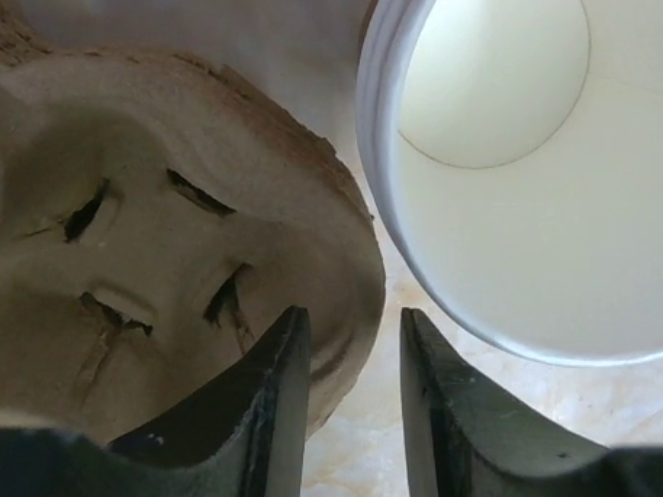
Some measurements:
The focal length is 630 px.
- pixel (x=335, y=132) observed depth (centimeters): 21.0
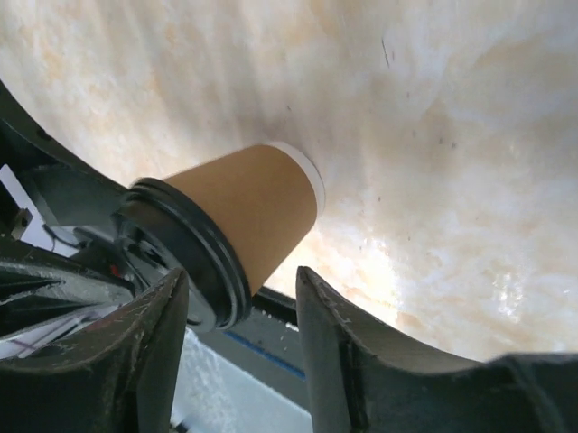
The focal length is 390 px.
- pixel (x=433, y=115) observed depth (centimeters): 17.6
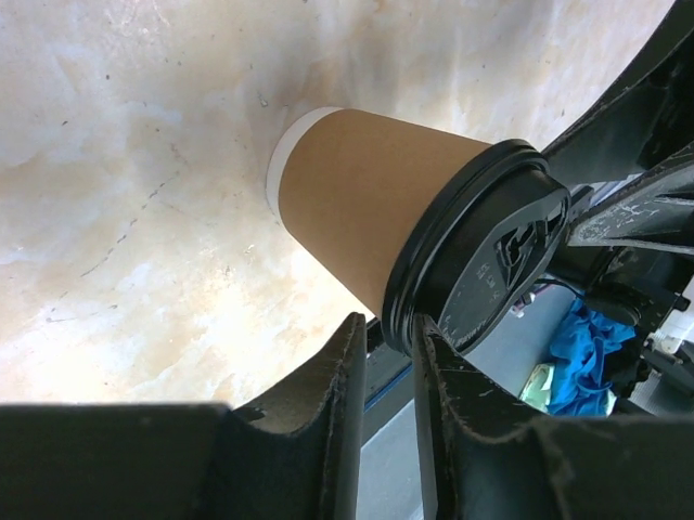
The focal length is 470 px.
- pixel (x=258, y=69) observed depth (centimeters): 17.8
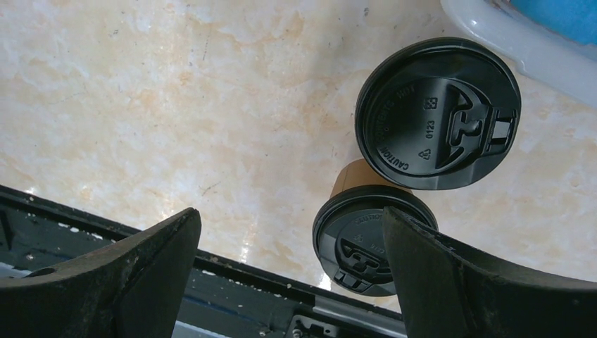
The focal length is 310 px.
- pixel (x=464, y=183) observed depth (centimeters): 17.7
